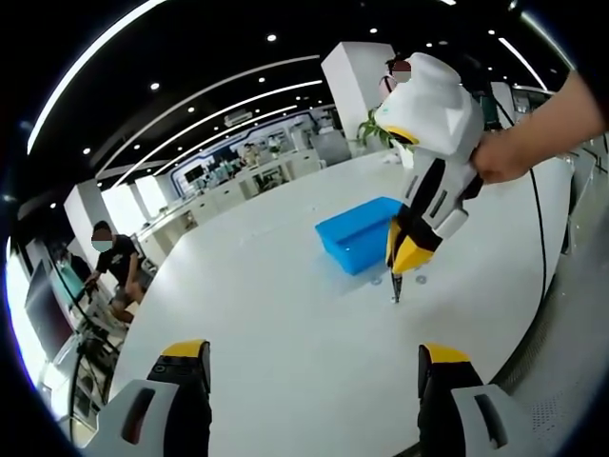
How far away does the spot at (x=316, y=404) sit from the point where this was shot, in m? About 0.164 m.
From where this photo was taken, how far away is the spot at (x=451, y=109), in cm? About 8.9 cm.
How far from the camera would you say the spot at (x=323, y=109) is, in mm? About 4743 mm.
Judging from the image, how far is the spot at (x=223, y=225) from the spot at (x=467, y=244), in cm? About 87.4 cm.
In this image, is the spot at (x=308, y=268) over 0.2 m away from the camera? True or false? True.
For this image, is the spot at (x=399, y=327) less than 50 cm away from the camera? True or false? True.
